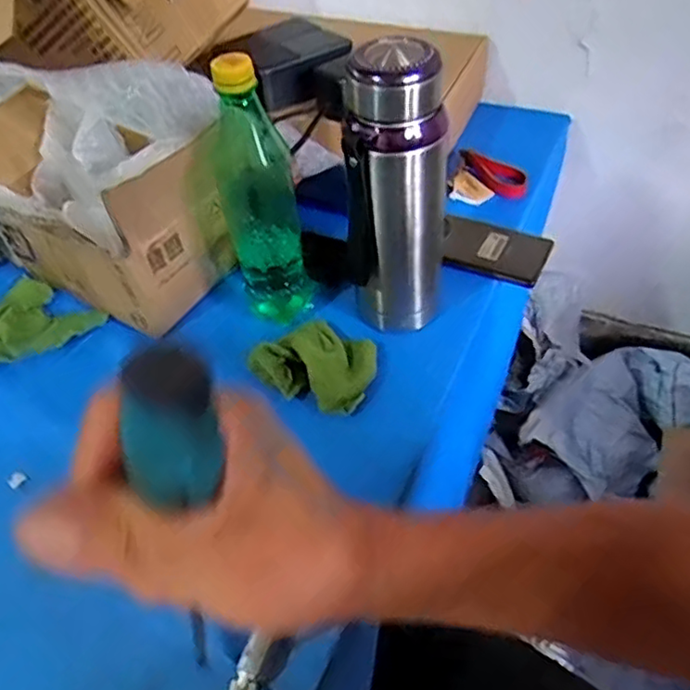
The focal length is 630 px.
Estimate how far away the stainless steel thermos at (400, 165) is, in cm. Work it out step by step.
Opposite edges: (394, 34), (394, 331)
True size parallel to the image plane ≈ 23.9 cm
Size in the image = 331 − 34 = 297 px
Depth = focal length × true size ÷ size in the image = 630 × 23.9 ÷ 297 = 50.7 cm
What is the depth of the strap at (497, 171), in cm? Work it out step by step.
Opposite edges: (460, 155), (527, 182)
True size parallel to the image plane ≈ 8.4 cm
Size in the image = √((527 − 460)² + (182 − 155)²) = 72 px
Depth = focal length × true size ÷ size in the image = 630 × 8.4 ÷ 72 = 73.5 cm
